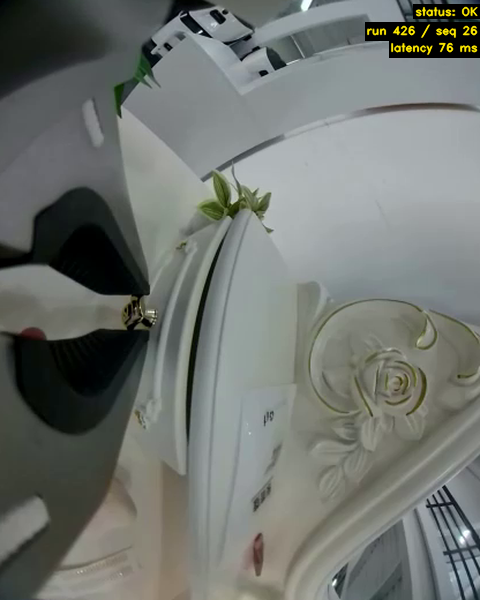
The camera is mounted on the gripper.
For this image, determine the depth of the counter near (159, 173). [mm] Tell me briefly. About 165 mm from the camera.
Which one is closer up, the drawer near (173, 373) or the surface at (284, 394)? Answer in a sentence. The drawer near (173, 373) is nearer.
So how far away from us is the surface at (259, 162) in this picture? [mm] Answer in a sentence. Its depth is about 669 mm.
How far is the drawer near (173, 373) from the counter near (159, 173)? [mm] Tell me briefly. Best guess: 207 mm.
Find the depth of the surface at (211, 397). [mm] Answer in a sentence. Its depth is about 74 mm.
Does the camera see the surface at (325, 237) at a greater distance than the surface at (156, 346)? yes
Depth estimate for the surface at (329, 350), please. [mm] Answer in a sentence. It's about 164 mm away.
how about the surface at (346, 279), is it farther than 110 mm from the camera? yes
